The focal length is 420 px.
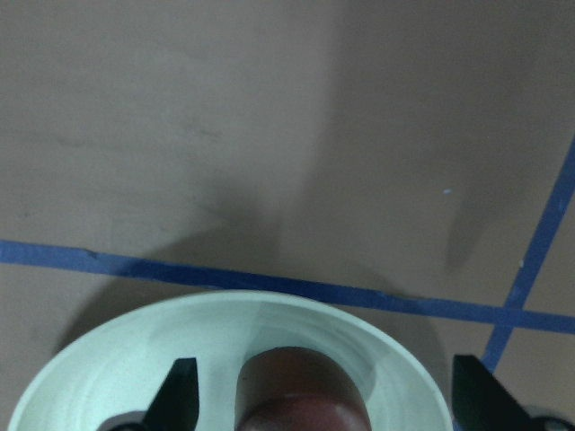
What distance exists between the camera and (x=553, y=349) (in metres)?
0.206

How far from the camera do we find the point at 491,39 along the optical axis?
0.502 ft

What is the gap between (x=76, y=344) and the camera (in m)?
0.154

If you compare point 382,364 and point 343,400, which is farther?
point 382,364

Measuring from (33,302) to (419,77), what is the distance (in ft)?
0.600

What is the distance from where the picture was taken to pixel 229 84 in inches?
6.00

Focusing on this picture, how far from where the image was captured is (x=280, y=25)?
147mm

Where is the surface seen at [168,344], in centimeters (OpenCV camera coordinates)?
(-5.5, 5.8, 18.4)

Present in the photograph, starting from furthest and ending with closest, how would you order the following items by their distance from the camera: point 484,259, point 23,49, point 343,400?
point 484,259
point 343,400
point 23,49

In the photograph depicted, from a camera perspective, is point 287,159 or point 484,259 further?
point 484,259

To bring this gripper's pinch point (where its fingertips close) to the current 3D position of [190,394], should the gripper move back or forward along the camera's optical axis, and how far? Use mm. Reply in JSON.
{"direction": "back", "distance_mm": 25}

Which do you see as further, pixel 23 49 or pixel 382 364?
pixel 382 364

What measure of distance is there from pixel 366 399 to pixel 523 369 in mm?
82

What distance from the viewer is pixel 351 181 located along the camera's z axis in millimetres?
168

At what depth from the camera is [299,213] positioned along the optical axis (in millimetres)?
171

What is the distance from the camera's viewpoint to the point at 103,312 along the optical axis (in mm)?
181

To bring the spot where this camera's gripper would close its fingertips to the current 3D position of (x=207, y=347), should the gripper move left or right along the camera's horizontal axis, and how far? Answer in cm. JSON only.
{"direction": "left", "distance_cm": 4.9}

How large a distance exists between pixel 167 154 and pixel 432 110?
104mm

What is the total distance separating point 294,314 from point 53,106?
0.124m

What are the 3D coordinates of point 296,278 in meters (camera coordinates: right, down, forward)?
(0.002, 0.028, 0.182)

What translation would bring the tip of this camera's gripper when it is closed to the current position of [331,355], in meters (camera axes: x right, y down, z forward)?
(0.007, 0.006, 0.031)

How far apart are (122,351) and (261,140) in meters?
0.111

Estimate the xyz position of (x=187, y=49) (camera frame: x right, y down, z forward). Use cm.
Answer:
(-3.7, -5.9, 14.7)

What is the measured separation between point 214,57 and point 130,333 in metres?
0.117

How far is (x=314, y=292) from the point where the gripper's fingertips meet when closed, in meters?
0.034

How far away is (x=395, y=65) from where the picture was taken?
0.505 ft

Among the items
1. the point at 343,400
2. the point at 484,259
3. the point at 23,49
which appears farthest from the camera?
the point at 484,259
